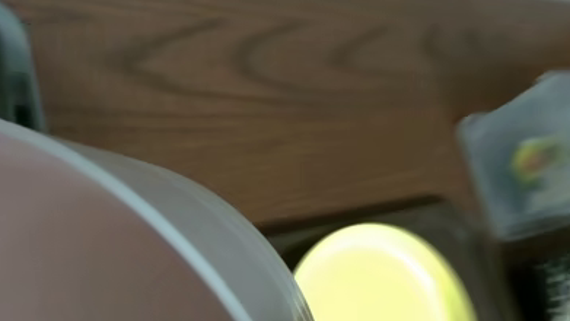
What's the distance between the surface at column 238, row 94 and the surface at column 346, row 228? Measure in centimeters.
13.7 centimeters.

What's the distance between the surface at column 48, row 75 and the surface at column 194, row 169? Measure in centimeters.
11.0 centimeters.

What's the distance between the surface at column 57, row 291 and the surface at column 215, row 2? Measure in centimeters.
32.6 centimeters.

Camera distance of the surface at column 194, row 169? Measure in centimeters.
34.0 centimeters.

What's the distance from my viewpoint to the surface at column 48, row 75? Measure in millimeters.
317 millimeters.

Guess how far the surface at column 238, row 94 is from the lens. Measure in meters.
0.381 meters.

